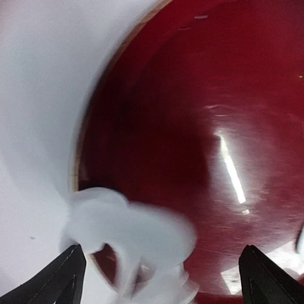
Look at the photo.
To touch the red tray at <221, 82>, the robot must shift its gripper 3.1 centimeters right, 7.1 centimeters up and 5.6 centimeters forward.
